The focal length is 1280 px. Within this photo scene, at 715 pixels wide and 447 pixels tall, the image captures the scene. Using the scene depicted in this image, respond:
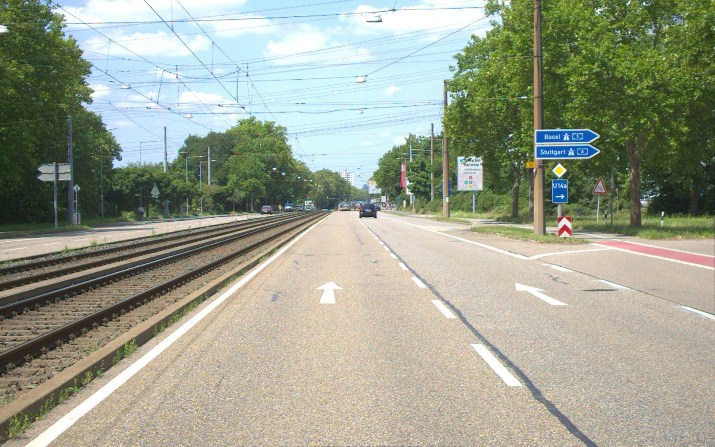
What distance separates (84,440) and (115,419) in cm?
80

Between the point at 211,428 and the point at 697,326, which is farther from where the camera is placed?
the point at 697,326

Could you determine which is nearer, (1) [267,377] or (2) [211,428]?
(2) [211,428]

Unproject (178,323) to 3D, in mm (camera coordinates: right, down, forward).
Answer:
(-2092, 1228, 15155)

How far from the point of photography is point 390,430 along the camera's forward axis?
853cm

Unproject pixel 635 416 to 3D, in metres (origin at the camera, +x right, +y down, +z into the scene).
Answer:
(2.02, 1.42, 9.21)

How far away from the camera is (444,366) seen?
11.8m

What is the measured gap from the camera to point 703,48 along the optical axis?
110 feet

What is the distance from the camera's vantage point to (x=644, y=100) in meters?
51.1

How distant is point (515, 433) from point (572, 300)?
11532 millimetres

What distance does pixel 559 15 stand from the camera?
54817mm

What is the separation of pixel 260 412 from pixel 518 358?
4088mm

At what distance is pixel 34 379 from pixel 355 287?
11268 millimetres

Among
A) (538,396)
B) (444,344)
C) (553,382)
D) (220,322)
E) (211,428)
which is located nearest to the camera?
(211,428)

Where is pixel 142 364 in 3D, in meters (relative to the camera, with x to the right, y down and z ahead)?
(-1.95, 1.32, 11.69)

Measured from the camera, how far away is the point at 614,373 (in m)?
11.5

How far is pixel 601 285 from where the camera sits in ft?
76.2

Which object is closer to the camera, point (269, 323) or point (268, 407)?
point (268, 407)

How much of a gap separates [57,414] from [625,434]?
3.89m

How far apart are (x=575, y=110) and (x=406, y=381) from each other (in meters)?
48.5

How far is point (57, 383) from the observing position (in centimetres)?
970

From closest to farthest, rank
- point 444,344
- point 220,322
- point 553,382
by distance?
point 553,382, point 444,344, point 220,322

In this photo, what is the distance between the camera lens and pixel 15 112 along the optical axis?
3120 inches
